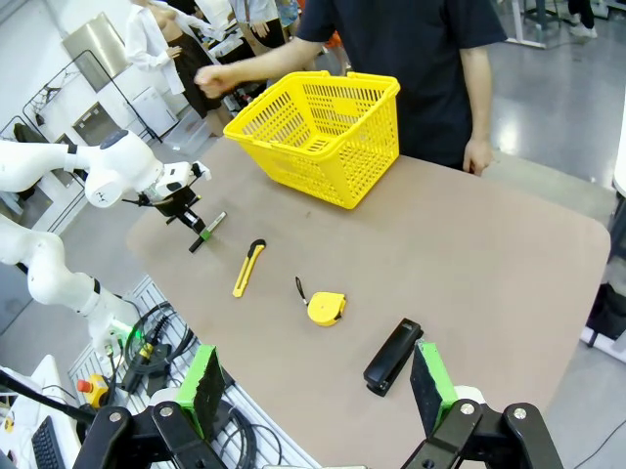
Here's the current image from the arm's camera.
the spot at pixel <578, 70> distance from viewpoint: 2.06m
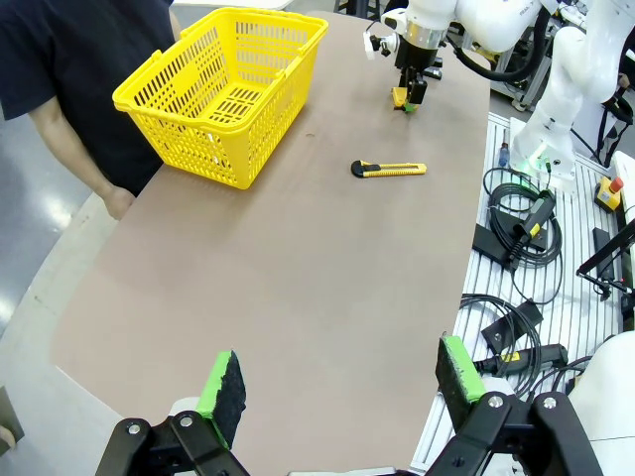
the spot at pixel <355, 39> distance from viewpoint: 0.91m
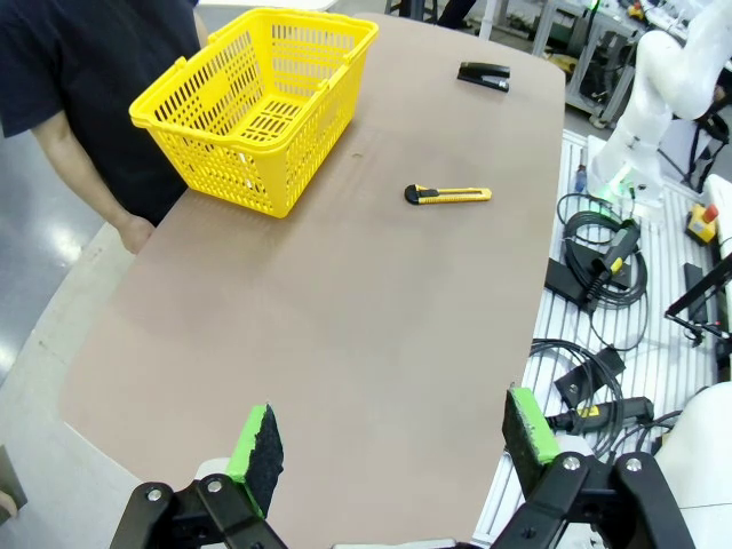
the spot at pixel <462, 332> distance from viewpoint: 0.55m
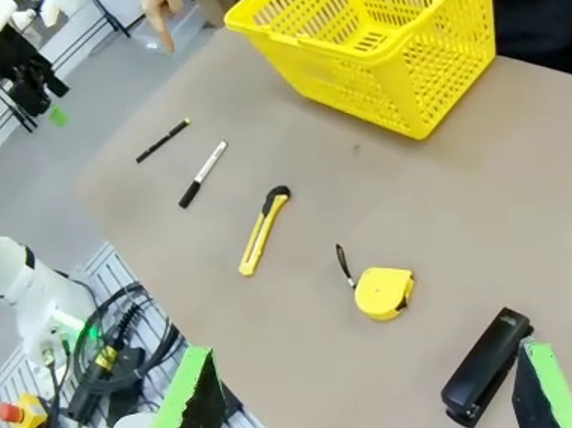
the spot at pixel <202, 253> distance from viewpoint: 0.80m
